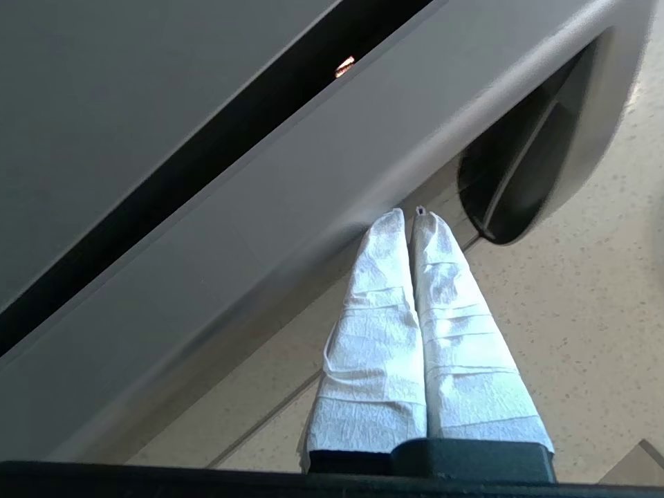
Prompt: How much distance separates the camera from the spot at 537,297?
Response: about 35.3 cm

Prompt: Is it more than 16 cm from the camera to the spot at 661,396? Return a boolean.
Response: true

Prompt: Can you tell how far the spot at 568,326 is from the camera?
Response: about 34.5 cm

Prompt: Estimate the true distance between the spot at 568,326 and the spot at 661,396.
Response: about 8.6 cm

Prompt: At what distance from the camera does the spot at 519,343 appear?
Response: about 34.9 cm

Prompt: I'd like to know the distance between the spot at 576,327 and the spot at 537,297.
Response: about 3.8 cm

Prompt: The spot at 649,194 from the spot at 519,343, distance?
Response: about 16.8 cm

